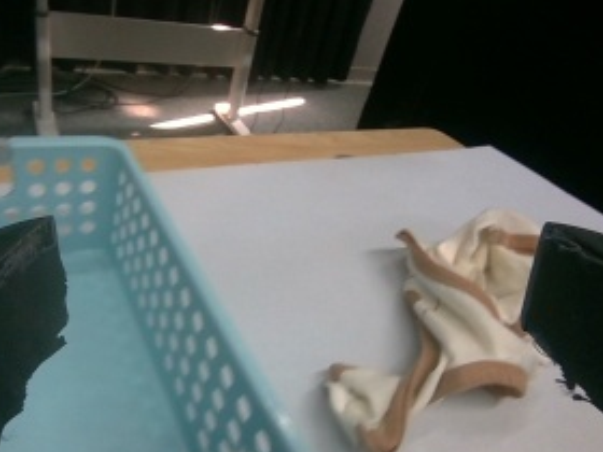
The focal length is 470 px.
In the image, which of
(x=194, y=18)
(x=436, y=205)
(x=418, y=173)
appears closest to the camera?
(x=436, y=205)

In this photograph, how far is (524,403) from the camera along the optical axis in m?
0.32

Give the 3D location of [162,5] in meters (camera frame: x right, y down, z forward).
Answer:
(-0.550, -0.874, 1.785)

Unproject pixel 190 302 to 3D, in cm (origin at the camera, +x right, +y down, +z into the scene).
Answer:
(-5.1, 3.5, 21.1)

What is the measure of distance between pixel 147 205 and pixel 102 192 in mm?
63

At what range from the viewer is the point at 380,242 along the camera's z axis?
42.6cm

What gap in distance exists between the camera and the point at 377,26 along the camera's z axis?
110.29 inches

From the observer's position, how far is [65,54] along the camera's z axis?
153.7 centimetres

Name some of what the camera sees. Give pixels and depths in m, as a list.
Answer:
- perforated side wall [192, 328]: 0.212 m

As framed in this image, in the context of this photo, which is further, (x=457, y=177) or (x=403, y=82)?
(x=403, y=82)

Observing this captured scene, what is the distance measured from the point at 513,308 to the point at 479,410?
0.09 metres

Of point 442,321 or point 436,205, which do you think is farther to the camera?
point 436,205

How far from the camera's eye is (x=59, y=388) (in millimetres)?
228

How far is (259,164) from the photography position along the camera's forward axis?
0.48m

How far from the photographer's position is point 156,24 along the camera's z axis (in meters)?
1.62

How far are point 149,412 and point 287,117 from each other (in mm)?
2067

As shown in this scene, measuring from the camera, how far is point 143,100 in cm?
193.5

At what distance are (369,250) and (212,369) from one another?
23.6 cm
